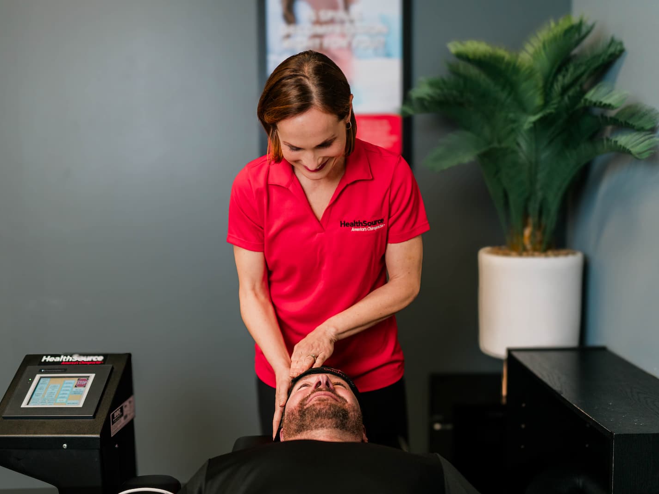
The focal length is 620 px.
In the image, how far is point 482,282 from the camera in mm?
2541

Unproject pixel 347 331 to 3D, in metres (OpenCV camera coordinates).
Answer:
(0.05, 0.22, 1.62)

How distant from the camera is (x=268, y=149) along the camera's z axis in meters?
1.57

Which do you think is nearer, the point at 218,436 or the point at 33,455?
the point at 33,455

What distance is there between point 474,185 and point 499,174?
38 centimetres

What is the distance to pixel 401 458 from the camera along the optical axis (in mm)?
1247

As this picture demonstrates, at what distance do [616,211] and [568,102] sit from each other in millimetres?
454

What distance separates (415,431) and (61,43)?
2.36m

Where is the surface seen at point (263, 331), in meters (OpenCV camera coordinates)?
(-0.18, 0.23, 1.67)

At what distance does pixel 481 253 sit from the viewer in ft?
8.32

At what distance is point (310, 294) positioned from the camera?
1.71 metres

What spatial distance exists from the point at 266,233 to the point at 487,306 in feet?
3.94

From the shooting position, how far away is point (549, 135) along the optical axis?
2.35 meters

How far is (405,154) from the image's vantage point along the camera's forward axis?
2.77 meters

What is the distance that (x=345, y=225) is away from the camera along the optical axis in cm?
163

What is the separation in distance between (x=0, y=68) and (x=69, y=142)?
1.37 feet

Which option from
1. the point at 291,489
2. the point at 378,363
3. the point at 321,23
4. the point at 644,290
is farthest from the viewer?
the point at 321,23

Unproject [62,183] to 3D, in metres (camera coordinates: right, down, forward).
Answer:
(-1.19, -0.28, 2.75)

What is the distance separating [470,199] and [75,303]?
1.85m

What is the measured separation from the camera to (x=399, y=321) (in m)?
2.88

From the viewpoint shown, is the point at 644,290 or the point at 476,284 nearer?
the point at 644,290

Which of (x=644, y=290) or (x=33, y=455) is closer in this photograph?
(x=33, y=455)

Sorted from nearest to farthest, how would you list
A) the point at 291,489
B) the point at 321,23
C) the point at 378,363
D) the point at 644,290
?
the point at 291,489 < the point at 378,363 < the point at 644,290 < the point at 321,23
